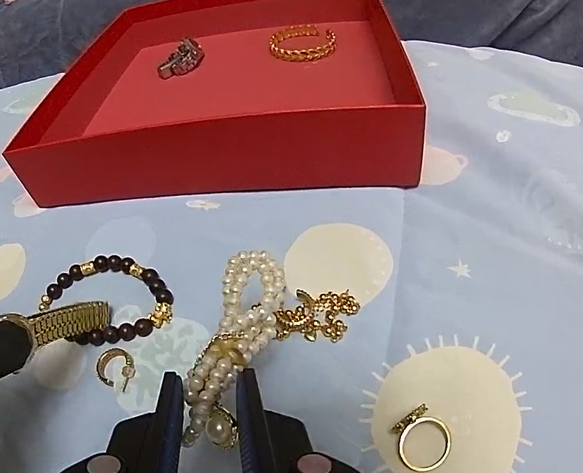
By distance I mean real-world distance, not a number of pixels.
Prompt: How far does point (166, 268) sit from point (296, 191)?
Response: 7.9 cm

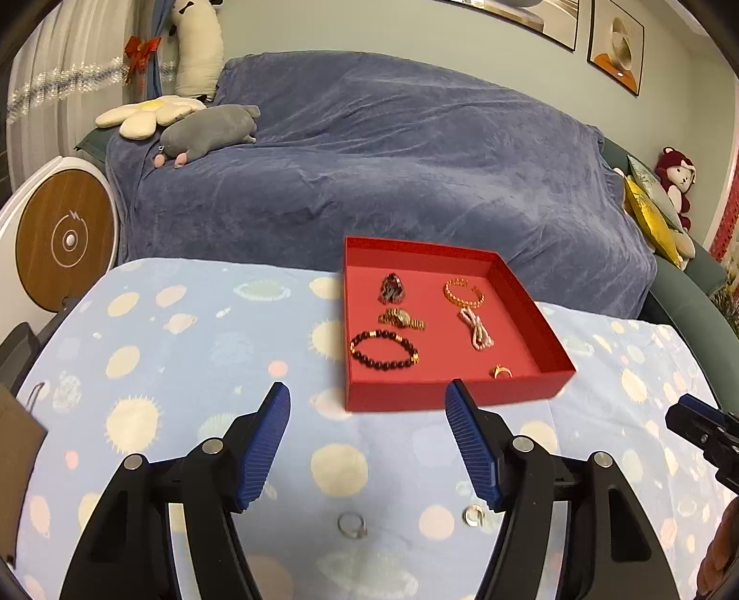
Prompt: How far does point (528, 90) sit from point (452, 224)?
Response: 116.3 cm

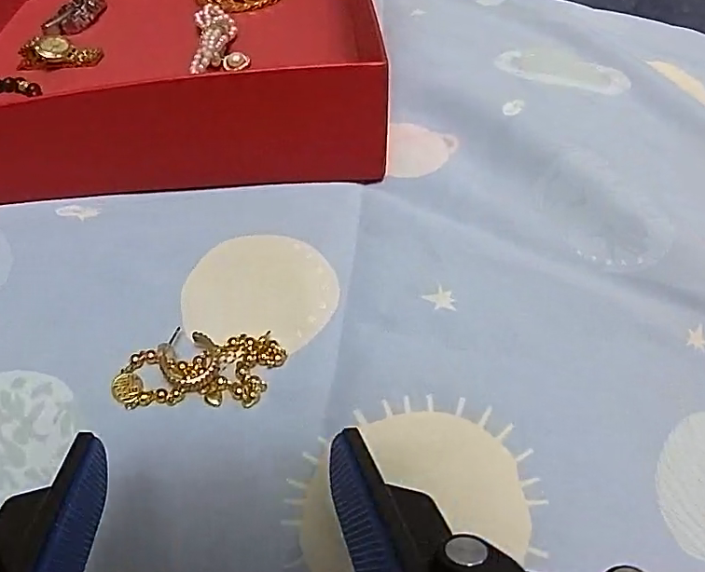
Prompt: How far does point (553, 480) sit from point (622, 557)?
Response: 3.1 cm

